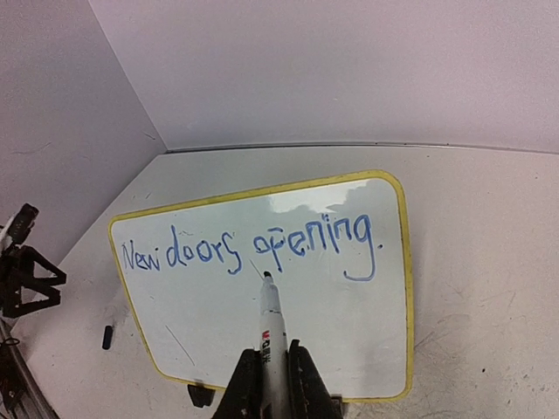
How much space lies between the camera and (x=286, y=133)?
723mm

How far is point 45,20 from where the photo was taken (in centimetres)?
54.7

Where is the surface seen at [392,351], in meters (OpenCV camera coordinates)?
(0.099, 0.116, 0.221)

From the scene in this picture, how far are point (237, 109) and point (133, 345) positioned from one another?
0.587 m

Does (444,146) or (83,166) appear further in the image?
(83,166)

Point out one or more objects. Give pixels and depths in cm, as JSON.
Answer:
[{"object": "white marker", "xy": [271, 319], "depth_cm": 10.6}, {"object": "whiteboard", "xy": [349, 323], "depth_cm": 22.9}]

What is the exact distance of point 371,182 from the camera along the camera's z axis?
203 millimetres

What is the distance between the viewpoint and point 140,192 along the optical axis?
781mm

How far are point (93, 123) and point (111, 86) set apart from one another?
0.431 ft

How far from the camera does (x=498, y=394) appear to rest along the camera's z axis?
0.207 metres

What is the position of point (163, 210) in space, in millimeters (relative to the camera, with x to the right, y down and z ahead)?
(-102, -2, 268)

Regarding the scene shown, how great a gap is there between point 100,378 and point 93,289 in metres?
0.219

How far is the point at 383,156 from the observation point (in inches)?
21.38

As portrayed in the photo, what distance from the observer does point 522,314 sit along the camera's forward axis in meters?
0.251

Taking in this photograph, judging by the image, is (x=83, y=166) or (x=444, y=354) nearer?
(x=444, y=354)

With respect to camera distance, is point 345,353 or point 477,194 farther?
point 477,194

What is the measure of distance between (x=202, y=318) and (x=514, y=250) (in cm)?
39.4

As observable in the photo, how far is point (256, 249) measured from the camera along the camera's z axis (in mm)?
244
